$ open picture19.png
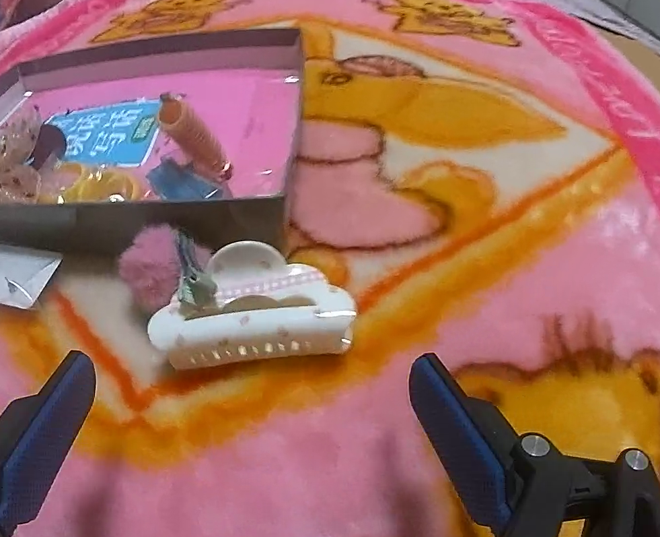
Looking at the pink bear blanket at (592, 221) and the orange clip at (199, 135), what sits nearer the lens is the orange clip.
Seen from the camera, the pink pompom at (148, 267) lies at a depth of 15.0 cm.
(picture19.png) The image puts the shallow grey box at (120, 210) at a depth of 16.0 cm.
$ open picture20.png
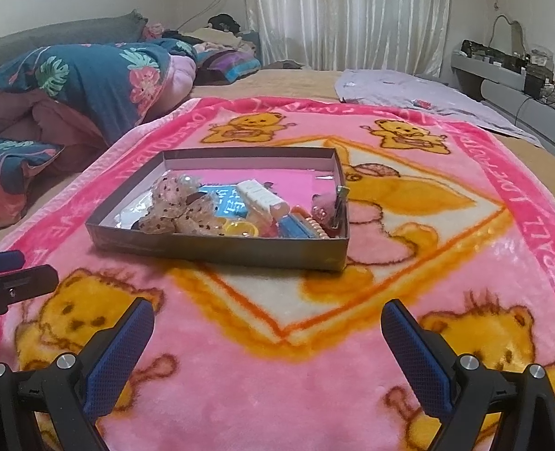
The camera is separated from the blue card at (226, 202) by 36.6 cm.
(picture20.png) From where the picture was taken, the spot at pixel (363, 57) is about 226.9 cm away.
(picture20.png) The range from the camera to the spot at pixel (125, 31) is 143.1 cm.
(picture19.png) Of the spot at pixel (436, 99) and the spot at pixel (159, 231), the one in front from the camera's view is the spot at pixel (159, 231).
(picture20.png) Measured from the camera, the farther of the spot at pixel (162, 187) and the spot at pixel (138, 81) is the spot at pixel (138, 81).
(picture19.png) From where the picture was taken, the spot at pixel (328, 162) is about 24.8 cm away.
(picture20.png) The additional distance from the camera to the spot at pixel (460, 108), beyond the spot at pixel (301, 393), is 62.9 cm.
